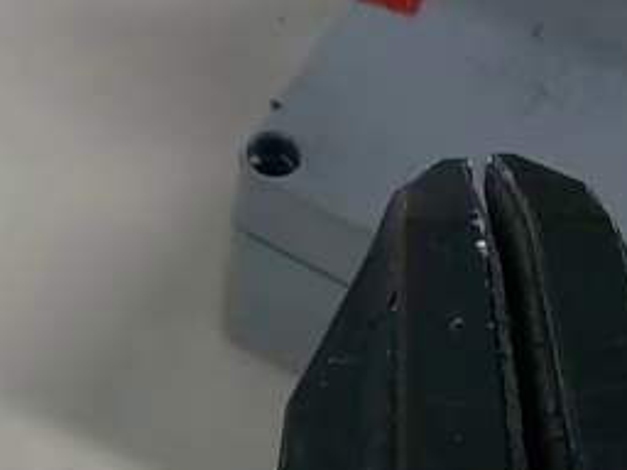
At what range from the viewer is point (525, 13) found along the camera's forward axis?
0.151 metres

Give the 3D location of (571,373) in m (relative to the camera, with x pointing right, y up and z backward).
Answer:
(0.017, -0.009, -0.063)

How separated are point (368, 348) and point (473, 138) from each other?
0.250 ft

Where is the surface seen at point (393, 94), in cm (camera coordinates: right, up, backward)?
(1.2, 2.1, -14.3)

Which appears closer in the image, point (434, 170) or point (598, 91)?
point (434, 170)

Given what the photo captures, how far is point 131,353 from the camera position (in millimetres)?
175

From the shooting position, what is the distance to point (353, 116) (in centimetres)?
14.0

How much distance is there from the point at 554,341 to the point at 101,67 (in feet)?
0.522

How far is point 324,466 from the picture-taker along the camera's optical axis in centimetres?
6.3

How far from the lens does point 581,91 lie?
0.474ft

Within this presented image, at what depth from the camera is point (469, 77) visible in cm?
14.6

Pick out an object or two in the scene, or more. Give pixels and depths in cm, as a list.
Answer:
- lid (549, 55): 14.8 cm

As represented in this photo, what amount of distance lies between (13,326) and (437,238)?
0.118m

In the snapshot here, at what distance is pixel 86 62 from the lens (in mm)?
205

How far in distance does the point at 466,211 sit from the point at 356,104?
0.066 m

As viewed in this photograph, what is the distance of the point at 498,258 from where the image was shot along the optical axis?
0.074 metres
